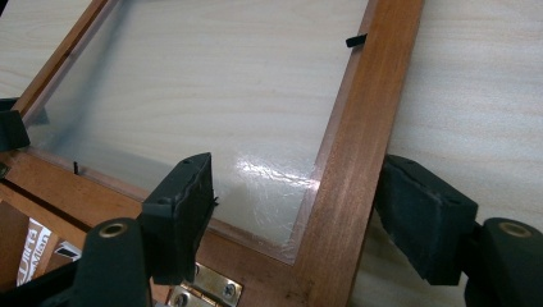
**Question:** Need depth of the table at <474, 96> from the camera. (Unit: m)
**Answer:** about 0.117 m

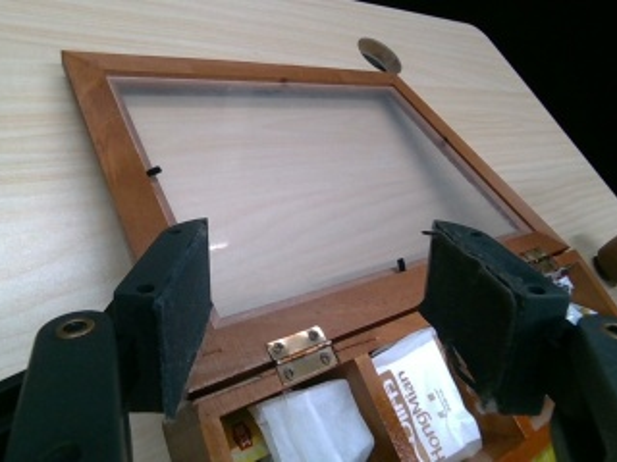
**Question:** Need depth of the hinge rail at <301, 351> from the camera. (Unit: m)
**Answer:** about 0.151 m

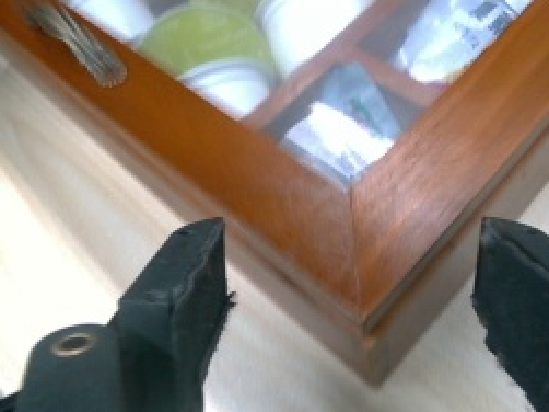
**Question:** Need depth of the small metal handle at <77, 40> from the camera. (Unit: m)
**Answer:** about 0.151 m

